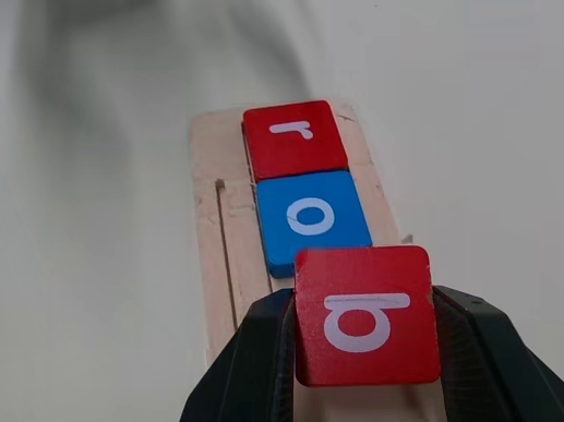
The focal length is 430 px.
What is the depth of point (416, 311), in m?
0.095
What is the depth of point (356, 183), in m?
0.151
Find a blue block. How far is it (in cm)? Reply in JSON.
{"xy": [314, 209], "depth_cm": 13.6}
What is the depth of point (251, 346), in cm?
7.5
